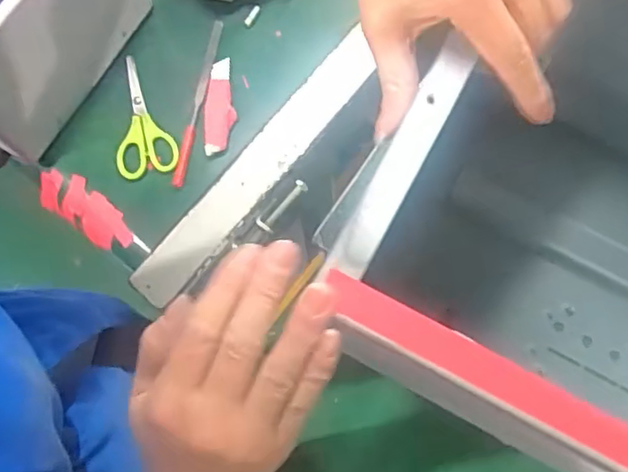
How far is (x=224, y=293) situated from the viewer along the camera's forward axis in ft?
0.846

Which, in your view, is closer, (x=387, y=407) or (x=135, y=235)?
(x=135, y=235)

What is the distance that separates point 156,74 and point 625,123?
1.448 ft

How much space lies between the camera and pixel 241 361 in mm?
254

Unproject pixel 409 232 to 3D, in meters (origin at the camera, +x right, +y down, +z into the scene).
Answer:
(0.086, -0.003, 0.550)

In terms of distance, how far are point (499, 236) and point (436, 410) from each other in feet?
2.637

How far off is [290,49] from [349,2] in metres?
0.078

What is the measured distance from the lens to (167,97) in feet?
1.975

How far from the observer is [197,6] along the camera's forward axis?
24.94 inches

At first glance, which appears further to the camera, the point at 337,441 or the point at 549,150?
the point at 337,441

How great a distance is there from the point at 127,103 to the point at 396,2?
41.1cm

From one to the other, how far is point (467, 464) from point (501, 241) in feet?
2.916

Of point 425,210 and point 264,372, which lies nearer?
point 264,372

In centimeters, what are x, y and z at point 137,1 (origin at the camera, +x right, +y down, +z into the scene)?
(-17.1, -22.7, 58.9)

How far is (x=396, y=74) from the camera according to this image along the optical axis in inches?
10.92

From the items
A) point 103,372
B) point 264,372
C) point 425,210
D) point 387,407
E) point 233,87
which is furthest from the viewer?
point 387,407

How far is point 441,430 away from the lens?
1249mm

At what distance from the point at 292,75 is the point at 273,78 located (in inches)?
0.77

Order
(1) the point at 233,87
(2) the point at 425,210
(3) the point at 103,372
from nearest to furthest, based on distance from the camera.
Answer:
(3) the point at 103,372 < (2) the point at 425,210 < (1) the point at 233,87

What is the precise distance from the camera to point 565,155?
1.892 feet

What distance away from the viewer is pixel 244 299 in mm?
255

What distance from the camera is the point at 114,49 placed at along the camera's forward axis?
0.607 m

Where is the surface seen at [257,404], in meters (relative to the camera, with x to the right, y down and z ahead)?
(-0.024, 0.070, 0.254)
